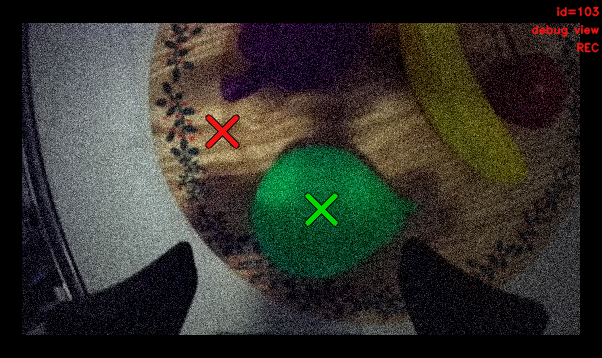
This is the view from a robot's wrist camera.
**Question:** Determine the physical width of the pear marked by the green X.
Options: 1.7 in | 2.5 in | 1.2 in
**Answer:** 2.5 in

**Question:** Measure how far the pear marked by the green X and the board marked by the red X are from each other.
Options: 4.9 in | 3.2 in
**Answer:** 3.2 in

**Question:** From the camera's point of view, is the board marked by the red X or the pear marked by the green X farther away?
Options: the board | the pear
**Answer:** the board

